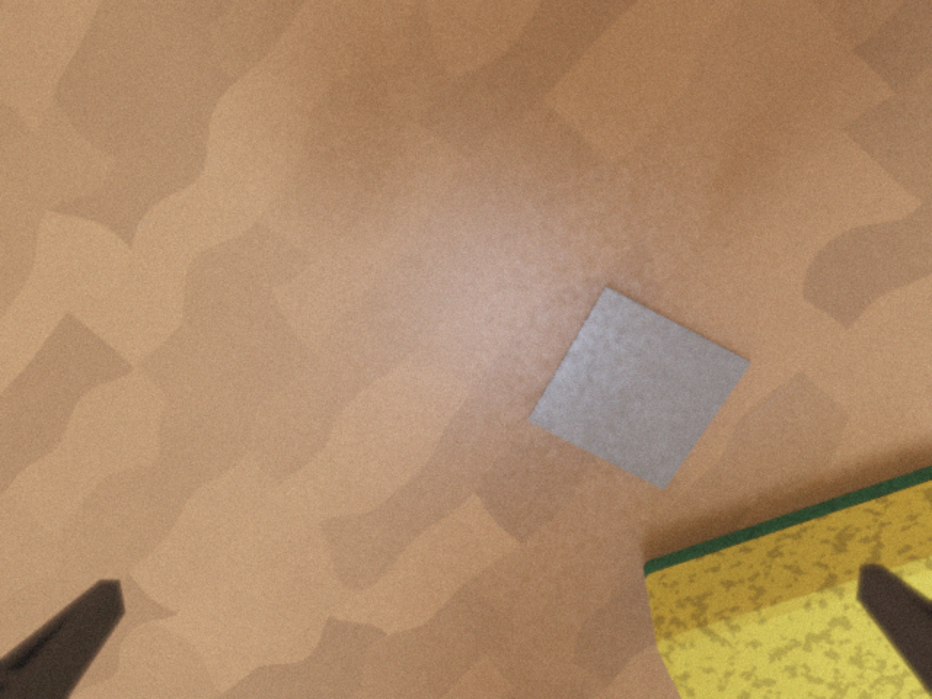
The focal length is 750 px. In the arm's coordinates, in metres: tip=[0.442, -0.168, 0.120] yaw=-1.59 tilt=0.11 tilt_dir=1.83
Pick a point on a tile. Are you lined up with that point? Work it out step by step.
Tile: at (637, 388)
Spot straight below the gripper: (525, 336)
Offset right in the picture ≈ 0.033 m
Offset up in the picture ≈ -0.015 m
Picture right, in the arm's axes = (cos(yaw), sin(yaw)) = (cos(-1.59), sin(-1.59)) = (-0.019, -1.000)
Picture up, in the arm's axes = (-sin(yaw), cos(yaw)) = (1.000, -0.019)
Move = offset right × picture right + offset up × picture up = 0.033 × (-0.019, -1.000) + (-0.015) × (1.000, -0.019) = (-0.016, -0.033) m
New position = tip + move = (0.442, -0.168) + (-0.016, -0.033) = (0.426, -0.201) m
Length of the move = √((-0.016)² + (-0.033)²) = 0.037 m
Lined up (within 0.02 m)? 0.037 ≥ 0.02, so no
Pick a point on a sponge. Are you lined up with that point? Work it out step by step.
Sponge: at (794, 600)
Spot straight below the gripper: (525, 336)
Offset right in the picture ≈ 0.071 m
Offset up in the picture ≈ -0.060 m
Picture right, in the arm's axes = (cos(yaw), sin(yaw)) = (cos(-1.59), sin(-1.59)) = (-0.019, -1.000)
Picture up, in the arm's axes = (-sin(yaw), cos(yaw)) = (1.000, -0.019)
Move = offset right × picture right + offset up × picture up = 0.071 × (-0.019, -1.000) + (-0.060) × (1.000, -0.019) = (-0.061, -0.070) m
New position = tip + move = (0.442, -0.168) + (-0.061, -0.070) = (0.381, -0.238) m
Length of the move = √((-0.061)² + (-0.070)²) = 0.093 m
Lined up (within 0.02 m)? 0.093 ≥ 0.02, so no
